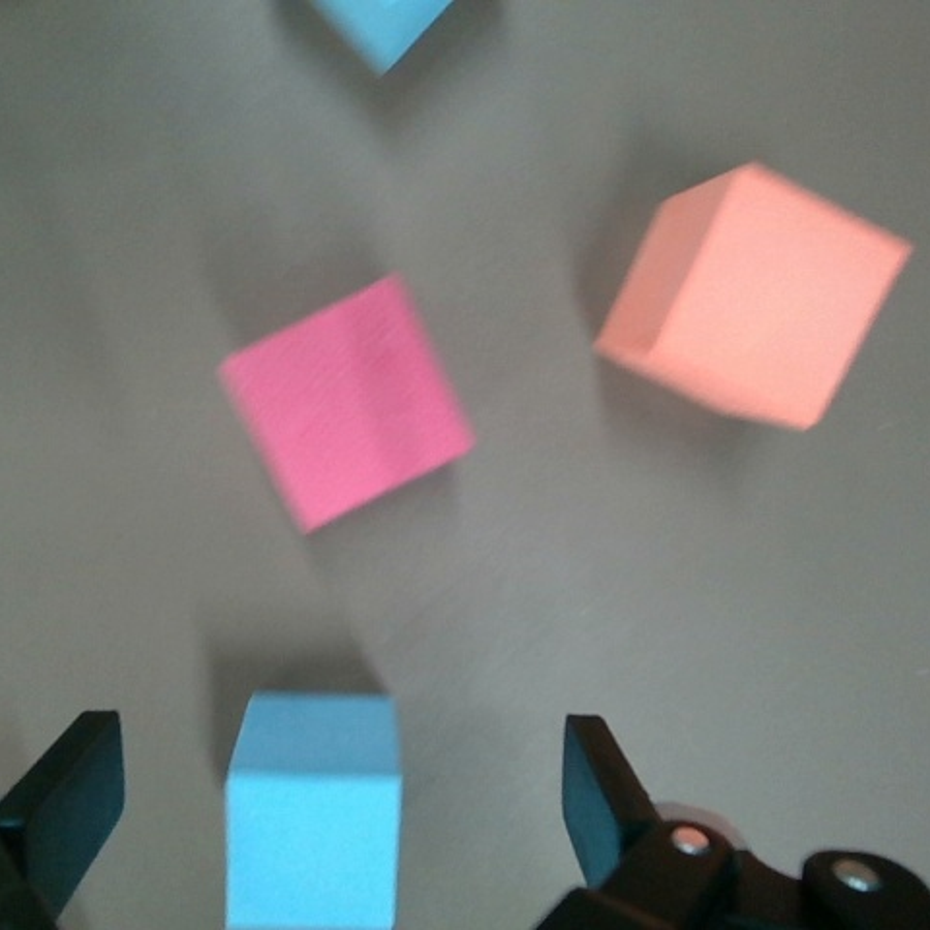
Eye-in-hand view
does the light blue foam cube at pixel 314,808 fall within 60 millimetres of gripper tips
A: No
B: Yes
A: No
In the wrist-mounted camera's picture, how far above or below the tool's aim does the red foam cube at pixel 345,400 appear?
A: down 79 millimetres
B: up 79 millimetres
B: up 79 millimetres
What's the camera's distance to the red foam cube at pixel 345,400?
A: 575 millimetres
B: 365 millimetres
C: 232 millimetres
C: 232 millimetres
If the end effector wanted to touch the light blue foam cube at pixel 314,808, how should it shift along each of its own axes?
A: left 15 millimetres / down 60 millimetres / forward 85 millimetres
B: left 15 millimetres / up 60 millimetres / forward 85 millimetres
A: left 15 millimetres / down 60 millimetres / forward 85 millimetres
